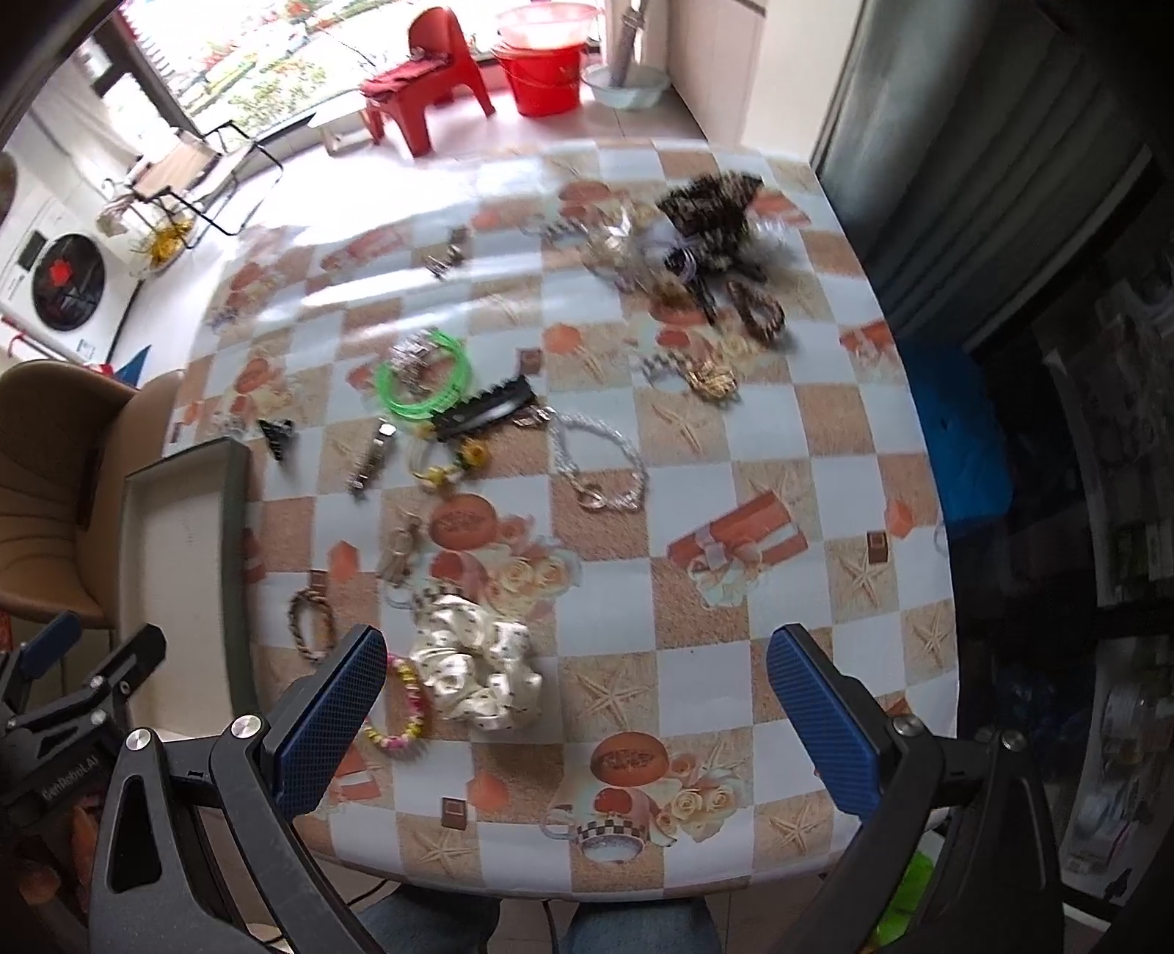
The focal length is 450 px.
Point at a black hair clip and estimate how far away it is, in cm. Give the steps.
Position in the image: (495, 405)
Edges: (435, 431), (531, 389)
Apparent size = √((531 − 435)² + (431 − 389)²) = 105 px
True size ≈ 8.0 cm
Depth = focal length × true size / apparent size = 450 × 8.0 / 105 = 34.3 cm
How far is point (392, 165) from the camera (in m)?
1.23
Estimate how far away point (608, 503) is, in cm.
31.5
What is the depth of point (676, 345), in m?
0.34
